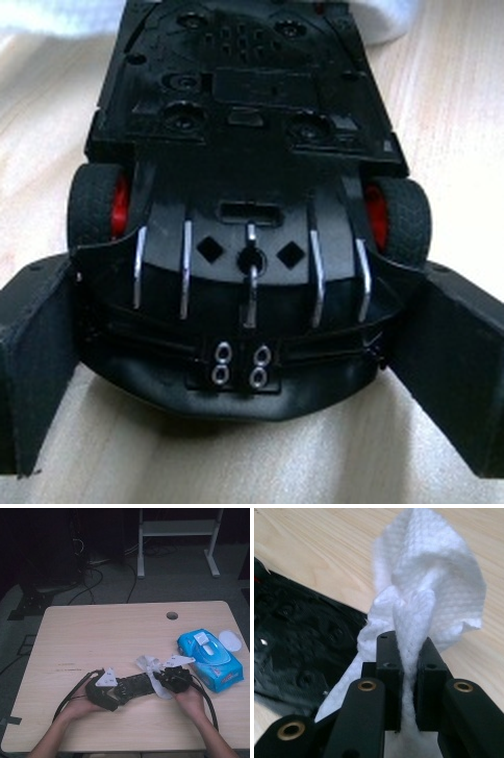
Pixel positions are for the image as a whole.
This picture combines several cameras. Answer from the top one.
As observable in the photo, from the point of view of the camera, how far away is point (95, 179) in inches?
3.05

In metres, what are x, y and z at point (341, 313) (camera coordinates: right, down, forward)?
(0.014, 0.010, 0.075)

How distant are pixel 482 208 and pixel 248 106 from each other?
8.1 centimetres

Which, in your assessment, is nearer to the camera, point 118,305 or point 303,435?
point 118,305

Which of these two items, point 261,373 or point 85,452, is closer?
point 261,373

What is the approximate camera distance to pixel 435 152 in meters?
0.15

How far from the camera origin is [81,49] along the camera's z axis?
16.6cm

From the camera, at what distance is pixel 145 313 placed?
72 mm

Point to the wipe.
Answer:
(19,18)

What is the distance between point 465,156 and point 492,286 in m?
0.04

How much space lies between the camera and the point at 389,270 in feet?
0.26

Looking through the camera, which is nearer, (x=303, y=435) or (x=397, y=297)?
(x=397, y=297)

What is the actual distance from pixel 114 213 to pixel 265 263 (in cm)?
2.8

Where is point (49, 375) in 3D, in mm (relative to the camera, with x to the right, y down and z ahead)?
(-33, 20, 70)

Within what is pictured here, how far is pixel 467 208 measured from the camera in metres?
0.14

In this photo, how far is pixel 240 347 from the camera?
2.96 inches

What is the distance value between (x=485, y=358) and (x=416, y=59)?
13.0cm

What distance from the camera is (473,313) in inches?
2.85
